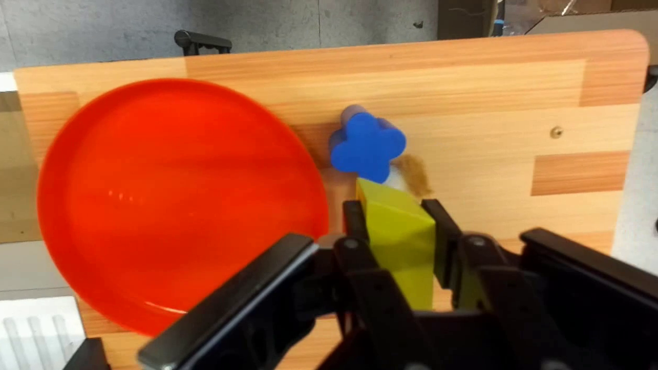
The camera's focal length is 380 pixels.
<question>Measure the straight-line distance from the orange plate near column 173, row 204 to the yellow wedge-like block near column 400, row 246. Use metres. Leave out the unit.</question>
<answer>0.18</answer>
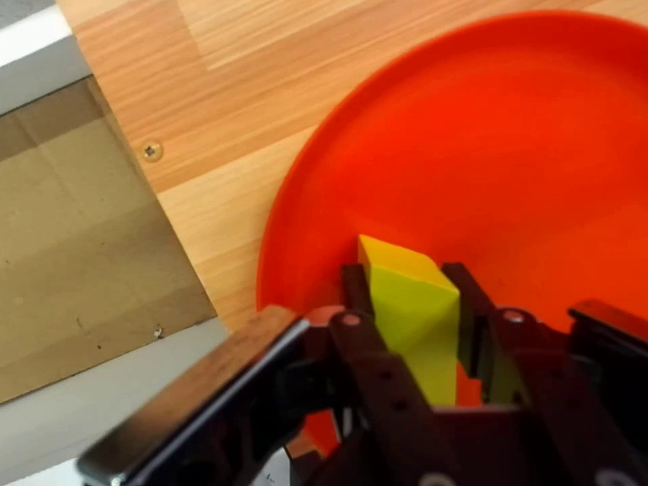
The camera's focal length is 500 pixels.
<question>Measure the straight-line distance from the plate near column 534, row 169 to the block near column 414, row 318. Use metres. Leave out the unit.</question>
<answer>0.07</answer>
